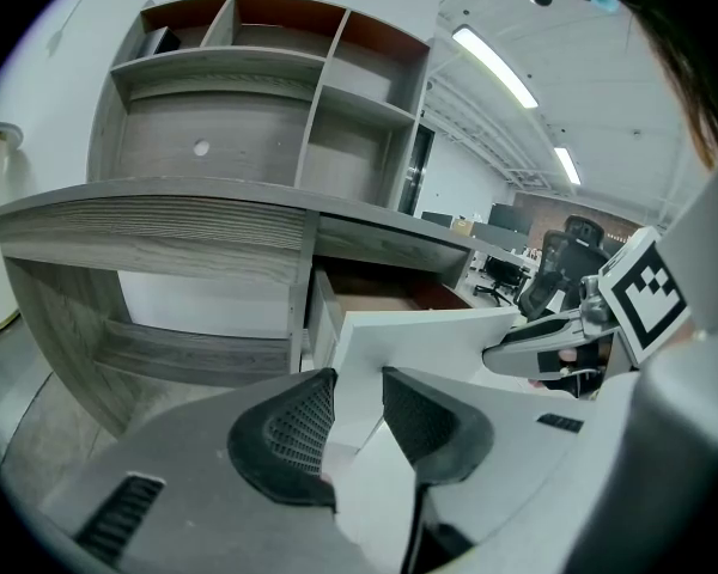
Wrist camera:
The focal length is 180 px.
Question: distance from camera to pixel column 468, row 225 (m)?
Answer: The depth is 2.205 m.

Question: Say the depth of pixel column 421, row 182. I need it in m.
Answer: Close to 3.120 m.

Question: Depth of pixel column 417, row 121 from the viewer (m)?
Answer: That's 0.349 m.

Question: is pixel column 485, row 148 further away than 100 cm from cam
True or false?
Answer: True.

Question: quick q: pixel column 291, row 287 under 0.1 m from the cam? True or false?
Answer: False.

